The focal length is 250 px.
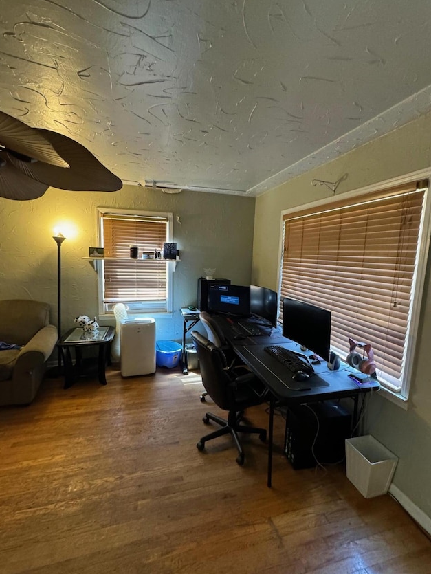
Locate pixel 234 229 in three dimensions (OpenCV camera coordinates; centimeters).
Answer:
(29, -87, 385)

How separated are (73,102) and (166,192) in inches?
77.1

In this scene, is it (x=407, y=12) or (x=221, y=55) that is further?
(x=221, y=55)

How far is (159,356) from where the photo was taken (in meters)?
3.49

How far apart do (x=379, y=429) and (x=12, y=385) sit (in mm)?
3242

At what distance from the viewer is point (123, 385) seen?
3.04 metres

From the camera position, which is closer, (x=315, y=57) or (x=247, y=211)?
(x=315, y=57)

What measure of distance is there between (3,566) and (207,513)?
105 cm

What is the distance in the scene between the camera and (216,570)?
128 centimetres

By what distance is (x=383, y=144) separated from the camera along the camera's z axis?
181 cm

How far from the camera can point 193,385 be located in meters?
3.09

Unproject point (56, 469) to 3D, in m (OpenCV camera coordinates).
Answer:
(-1.15, 1.32, 1.84)

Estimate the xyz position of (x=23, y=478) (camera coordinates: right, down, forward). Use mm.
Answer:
(-1323, 1321, 1756)

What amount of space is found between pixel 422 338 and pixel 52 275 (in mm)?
3789

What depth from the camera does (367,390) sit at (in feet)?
5.65

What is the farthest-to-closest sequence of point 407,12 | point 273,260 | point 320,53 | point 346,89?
point 273,260, point 346,89, point 320,53, point 407,12

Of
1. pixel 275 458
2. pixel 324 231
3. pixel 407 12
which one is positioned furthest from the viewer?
pixel 324 231

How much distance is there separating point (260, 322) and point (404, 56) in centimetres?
248

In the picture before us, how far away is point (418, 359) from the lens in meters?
1.59

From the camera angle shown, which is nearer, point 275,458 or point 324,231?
point 275,458

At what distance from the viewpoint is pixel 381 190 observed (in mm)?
1816

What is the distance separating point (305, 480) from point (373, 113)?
8.16ft

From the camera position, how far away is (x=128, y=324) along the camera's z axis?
3.14 meters
